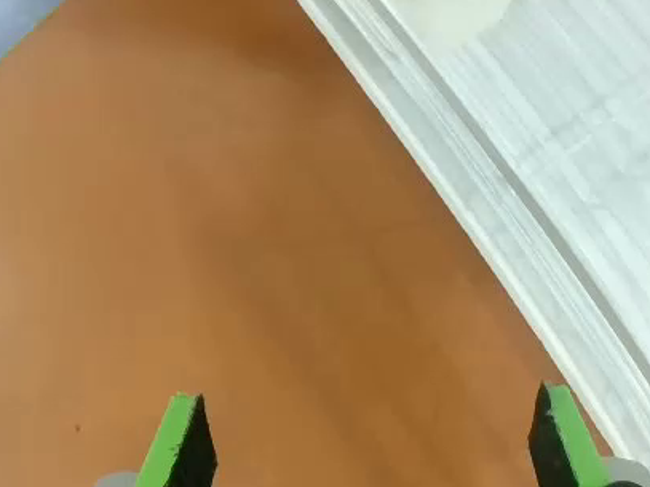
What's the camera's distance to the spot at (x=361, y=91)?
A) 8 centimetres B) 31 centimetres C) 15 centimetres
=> B
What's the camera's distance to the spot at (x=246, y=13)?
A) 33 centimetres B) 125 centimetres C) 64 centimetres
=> A
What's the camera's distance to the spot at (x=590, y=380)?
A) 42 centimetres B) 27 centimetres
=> B
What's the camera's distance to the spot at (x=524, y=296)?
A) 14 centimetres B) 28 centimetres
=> B
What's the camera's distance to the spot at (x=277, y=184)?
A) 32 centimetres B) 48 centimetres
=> A
